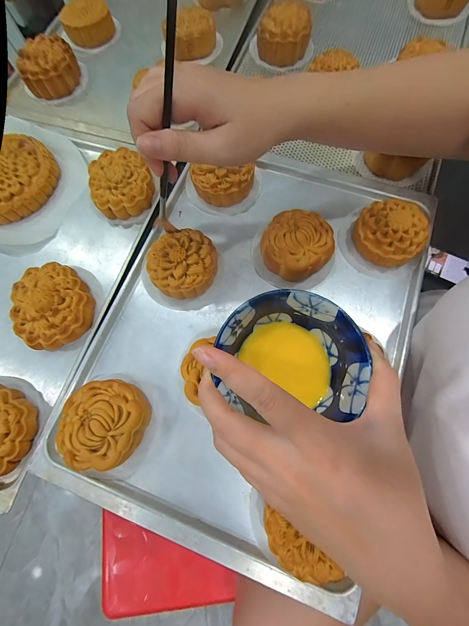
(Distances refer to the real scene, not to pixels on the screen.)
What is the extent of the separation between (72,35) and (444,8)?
0.59 metres

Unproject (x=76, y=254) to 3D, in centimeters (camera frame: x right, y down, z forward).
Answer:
(-19.1, -7.1, 33.1)

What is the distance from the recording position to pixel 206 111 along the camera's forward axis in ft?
0.61

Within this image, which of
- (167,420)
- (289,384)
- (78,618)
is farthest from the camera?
(78,618)

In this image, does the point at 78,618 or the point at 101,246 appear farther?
the point at 78,618

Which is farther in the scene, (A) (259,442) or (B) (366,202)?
(B) (366,202)

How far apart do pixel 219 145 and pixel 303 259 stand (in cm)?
14.0

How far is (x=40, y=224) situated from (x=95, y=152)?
12.6 centimetres

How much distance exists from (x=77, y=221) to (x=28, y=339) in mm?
159

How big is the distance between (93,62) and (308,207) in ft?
1.41

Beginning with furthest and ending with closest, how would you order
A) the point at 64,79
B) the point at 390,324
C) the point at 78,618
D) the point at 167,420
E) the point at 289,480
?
the point at 78,618 > the point at 64,79 > the point at 390,324 > the point at 167,420 > the point at 289,480

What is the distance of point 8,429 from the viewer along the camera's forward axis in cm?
25.3

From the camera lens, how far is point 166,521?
241 mm

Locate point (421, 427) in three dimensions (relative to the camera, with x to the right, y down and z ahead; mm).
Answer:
(161, 98, 234)

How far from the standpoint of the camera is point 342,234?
0.33 meters

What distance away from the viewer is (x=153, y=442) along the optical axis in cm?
26.7

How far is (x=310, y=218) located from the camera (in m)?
0.30

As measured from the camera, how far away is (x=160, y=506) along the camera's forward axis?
250 mm

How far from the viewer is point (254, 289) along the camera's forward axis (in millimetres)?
312

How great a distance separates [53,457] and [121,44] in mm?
605

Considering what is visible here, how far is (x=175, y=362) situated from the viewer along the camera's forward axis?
0.960 ft

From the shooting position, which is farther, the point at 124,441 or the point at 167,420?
the point at 167,420

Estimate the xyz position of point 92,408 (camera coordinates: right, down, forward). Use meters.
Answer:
(-0.128, 0.086, 0.246)
